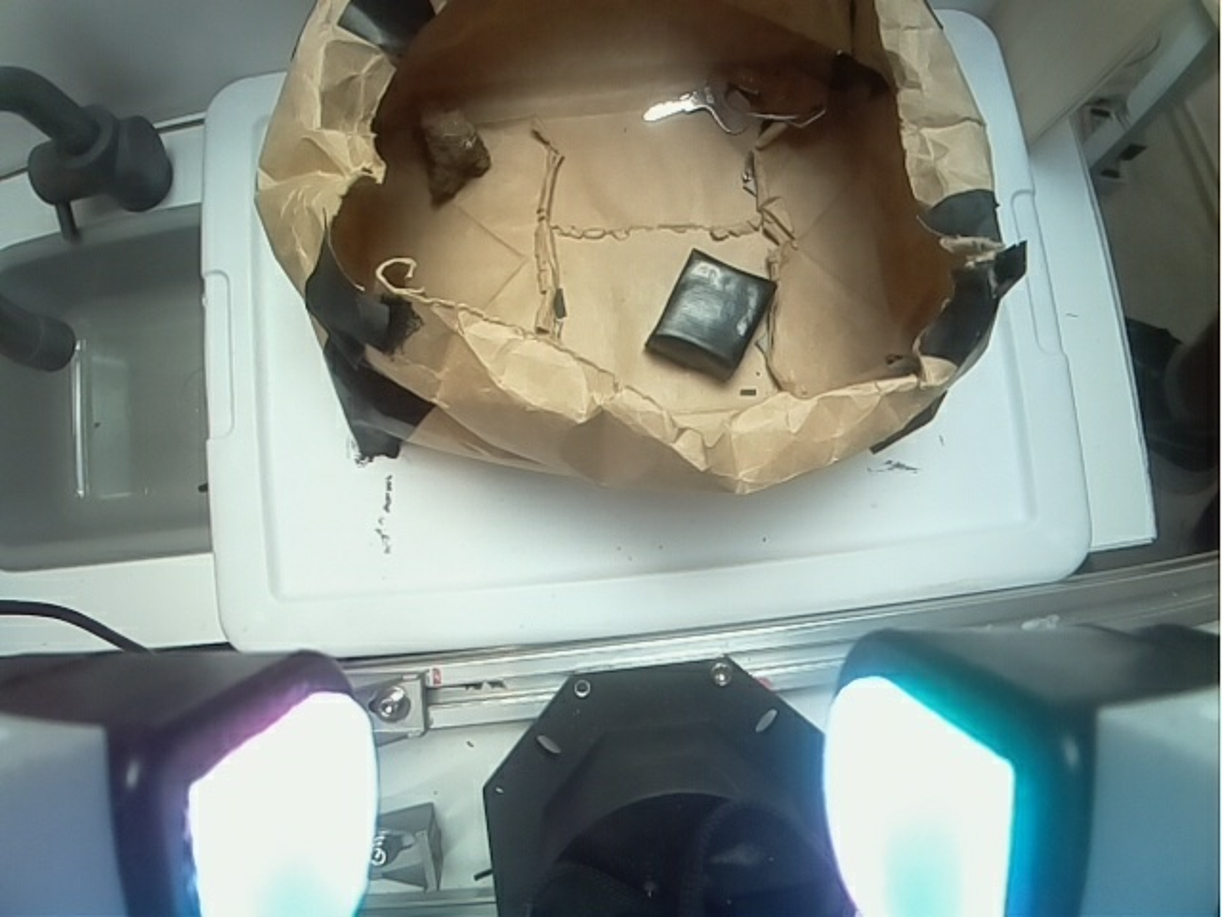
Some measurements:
Query: Not the length, the width: how wide is the black box seen at (711, 310)?
Result: 1.6 inches.
Query: Any idea how far the paper basket seen at (573, 411) is from the black box seen at (711, 310)?
Result: 4.9 inches.
Query: Depth to the black box seen at (711, 310), please.
Result: 10.9 inches.
